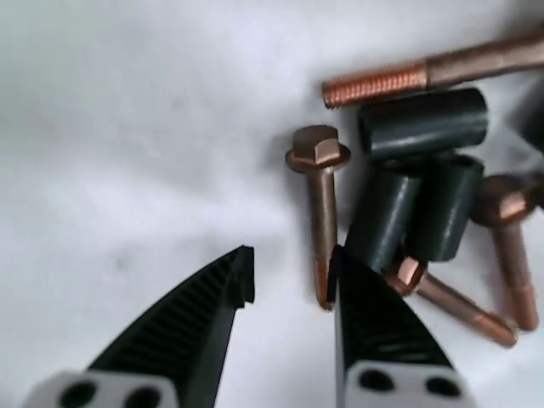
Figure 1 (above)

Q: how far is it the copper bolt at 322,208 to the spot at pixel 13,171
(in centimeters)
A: 11.5
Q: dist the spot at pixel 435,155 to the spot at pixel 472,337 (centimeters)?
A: 9.6
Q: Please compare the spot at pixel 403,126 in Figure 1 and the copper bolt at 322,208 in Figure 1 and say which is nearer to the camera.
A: spot at pixel 403,126 in Figure 1
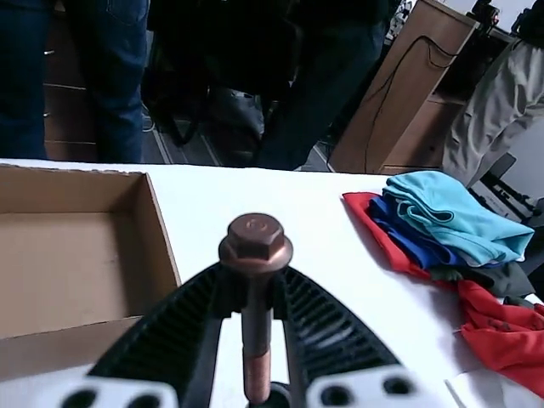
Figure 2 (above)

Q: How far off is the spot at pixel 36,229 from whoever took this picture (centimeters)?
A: 35.4
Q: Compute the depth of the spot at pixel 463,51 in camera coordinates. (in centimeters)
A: 169.3
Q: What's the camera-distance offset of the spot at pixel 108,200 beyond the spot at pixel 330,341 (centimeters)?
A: 29.7
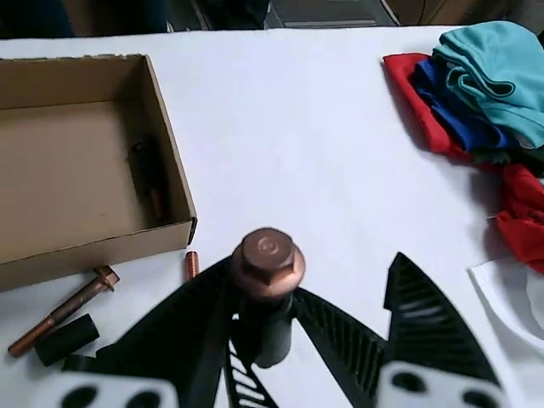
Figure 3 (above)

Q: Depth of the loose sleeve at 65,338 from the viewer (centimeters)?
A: 24.9
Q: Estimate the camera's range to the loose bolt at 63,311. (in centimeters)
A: 26.5
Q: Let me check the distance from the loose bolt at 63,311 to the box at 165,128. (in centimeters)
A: 15.0
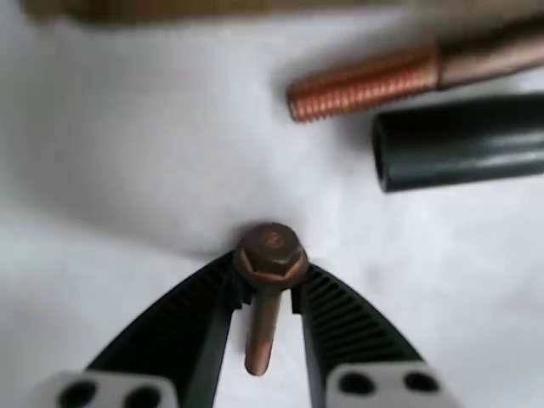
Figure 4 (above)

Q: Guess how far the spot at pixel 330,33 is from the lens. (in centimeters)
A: 8.5
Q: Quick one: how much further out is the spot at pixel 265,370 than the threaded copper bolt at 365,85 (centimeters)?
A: 6.6
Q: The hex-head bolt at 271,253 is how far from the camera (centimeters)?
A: 10.8
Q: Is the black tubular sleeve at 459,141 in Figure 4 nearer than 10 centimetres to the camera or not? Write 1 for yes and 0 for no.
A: 1
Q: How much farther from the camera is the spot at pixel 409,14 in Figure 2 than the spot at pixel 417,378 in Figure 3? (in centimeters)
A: 161.5
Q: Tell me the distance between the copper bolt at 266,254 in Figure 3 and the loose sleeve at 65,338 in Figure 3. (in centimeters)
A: 20.3
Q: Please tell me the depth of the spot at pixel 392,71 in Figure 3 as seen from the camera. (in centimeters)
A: 47.5
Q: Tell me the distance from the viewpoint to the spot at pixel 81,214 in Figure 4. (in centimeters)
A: 11.5
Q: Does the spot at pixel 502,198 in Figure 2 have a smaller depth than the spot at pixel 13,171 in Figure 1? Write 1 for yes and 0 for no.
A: 0
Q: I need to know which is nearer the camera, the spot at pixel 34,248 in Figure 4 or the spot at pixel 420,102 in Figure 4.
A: spot at pixel 420,102 in Figure 4
